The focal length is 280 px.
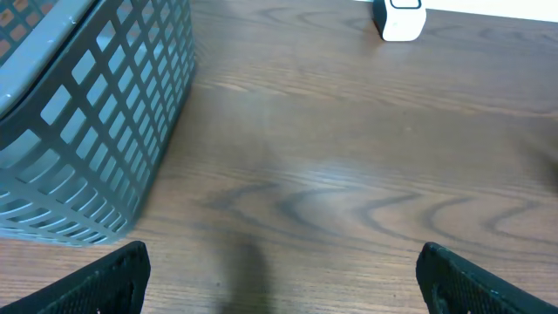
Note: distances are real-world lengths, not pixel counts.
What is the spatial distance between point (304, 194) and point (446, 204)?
221mm

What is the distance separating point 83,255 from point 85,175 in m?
0.184

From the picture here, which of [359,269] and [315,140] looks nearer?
[359,269]

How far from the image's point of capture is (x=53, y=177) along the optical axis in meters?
0.202

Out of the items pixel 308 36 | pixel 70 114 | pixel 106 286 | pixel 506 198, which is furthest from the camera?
pixel 308 36

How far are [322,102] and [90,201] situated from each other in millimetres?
387

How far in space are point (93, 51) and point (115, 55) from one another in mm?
41

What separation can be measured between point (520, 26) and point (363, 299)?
0.800 m

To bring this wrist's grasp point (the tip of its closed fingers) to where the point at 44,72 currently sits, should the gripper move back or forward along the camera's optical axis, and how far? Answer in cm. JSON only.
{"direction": "forward", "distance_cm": 5.4}

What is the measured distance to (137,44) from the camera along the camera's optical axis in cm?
26.7

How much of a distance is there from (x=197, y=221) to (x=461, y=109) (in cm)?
51.7

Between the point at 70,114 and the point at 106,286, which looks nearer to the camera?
the point at 106,286

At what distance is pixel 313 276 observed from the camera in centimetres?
36.3

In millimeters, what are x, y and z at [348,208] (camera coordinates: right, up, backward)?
(98, -75, -416)

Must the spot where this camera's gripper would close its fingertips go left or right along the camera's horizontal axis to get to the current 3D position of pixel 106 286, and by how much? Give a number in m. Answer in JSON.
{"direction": "left", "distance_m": 0.048}

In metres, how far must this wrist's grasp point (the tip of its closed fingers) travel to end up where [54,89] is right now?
0.173

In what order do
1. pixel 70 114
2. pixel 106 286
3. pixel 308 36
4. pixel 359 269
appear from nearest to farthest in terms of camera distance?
pixel 106 286, pixel 70 114, pixel 359 269, pixel 308 36

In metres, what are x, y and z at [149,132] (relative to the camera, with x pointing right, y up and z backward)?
(-0.158, 0.030, -0.337)

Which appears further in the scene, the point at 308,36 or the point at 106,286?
the point at 308,36

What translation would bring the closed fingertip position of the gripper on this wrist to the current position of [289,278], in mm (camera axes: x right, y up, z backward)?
(11, -121, -264)

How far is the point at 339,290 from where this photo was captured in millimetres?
357

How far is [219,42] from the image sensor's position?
0.573 meters

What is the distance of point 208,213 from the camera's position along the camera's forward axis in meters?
0.391

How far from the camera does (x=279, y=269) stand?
0.363 metres

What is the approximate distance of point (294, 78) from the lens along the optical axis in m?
0.538

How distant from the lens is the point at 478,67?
0.609m

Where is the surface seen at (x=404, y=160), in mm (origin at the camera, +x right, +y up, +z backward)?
(203, -5, -468)
